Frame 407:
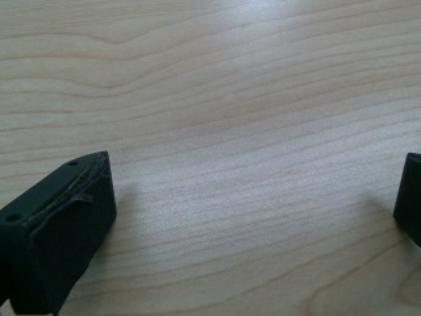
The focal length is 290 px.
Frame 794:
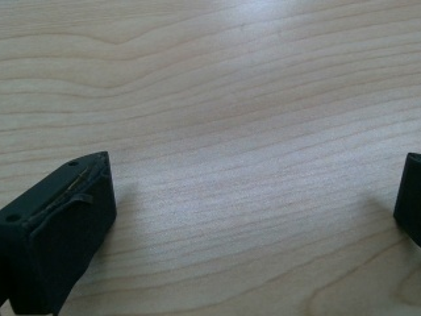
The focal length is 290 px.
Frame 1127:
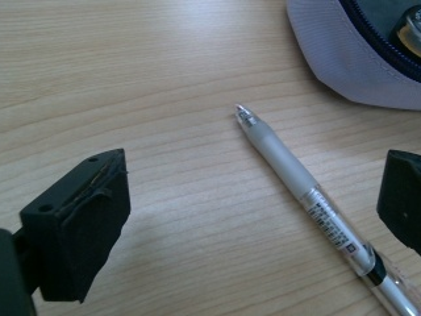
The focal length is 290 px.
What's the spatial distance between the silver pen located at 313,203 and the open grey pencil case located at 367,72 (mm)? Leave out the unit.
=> 64
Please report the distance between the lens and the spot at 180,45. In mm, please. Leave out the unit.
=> 163
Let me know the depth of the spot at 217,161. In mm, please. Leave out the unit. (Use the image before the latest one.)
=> 102
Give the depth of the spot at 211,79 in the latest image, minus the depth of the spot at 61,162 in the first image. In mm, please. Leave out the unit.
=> 48
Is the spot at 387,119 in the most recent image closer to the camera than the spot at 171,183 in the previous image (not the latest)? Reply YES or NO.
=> NO
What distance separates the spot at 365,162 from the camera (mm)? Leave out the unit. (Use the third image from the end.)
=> 99
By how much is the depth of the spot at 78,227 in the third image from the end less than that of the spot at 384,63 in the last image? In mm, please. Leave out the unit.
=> 49
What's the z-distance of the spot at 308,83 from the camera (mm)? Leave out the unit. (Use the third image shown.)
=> 156
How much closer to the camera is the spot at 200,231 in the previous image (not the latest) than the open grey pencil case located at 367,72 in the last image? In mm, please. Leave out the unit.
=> 32
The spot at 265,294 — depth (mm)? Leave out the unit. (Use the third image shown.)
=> 109
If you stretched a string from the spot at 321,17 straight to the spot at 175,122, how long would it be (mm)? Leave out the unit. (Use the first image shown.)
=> 85
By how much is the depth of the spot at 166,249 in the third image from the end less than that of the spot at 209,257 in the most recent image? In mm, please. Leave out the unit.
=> 23
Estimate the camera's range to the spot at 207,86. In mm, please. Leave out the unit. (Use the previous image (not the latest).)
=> 116
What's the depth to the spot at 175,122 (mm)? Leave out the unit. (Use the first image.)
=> 110
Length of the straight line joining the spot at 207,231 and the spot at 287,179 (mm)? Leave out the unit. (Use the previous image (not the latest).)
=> 33
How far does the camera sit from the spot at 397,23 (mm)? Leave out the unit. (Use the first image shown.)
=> 126
